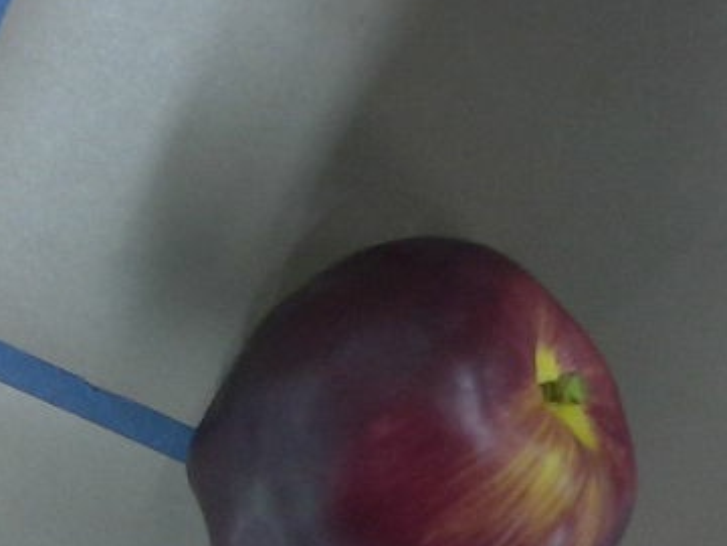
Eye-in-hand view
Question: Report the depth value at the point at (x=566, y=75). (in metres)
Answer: 0.198 metres

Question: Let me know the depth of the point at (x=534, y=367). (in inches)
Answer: 6.7 inches

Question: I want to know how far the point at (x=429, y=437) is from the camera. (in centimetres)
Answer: 16.3 centimetres

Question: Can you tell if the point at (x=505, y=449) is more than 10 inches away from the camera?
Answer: no

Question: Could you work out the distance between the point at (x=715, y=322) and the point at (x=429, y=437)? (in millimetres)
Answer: 97 millimetres

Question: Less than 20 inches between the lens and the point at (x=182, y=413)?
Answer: yes

